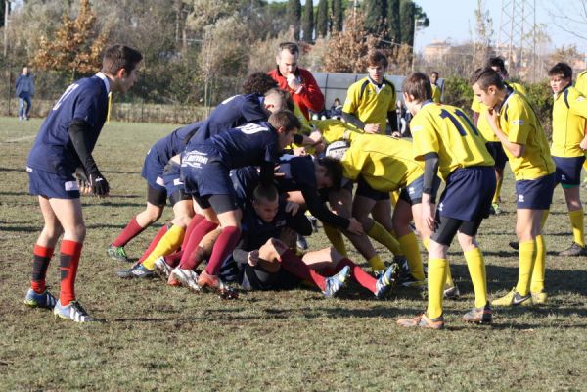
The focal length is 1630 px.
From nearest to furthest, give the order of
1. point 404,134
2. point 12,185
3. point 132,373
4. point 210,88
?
point 132,373
point 12,185
point 404,134
point 210,88

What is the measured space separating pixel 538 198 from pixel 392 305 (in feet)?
4.86

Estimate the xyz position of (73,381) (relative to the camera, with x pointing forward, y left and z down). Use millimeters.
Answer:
(8461, 1138, 961)

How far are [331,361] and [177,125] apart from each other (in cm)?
6108

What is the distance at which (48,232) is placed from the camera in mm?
11258

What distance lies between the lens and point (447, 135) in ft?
35.8

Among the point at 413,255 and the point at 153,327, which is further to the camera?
the point at 413,255

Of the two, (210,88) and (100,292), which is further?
(210,88)

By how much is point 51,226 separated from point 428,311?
2638mm

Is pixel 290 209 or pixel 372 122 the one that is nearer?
pixel 290 209

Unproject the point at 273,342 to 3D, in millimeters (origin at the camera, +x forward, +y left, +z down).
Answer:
(10125, 124, 907)

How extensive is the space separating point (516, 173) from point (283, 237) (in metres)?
1.96

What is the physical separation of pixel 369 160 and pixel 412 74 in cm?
186

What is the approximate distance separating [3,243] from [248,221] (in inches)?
157

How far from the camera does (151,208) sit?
48.7 ft

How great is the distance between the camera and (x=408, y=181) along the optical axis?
13.5m

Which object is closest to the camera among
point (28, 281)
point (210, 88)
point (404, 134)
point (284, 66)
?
point (28, 281)

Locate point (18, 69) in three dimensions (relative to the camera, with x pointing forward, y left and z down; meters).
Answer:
(76.06, 12.83, -5.90)

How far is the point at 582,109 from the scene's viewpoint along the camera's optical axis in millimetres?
16344

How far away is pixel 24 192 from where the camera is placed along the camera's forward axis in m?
23.6

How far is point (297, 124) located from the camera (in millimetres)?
12039

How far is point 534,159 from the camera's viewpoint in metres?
12.7

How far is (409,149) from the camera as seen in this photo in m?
13.6
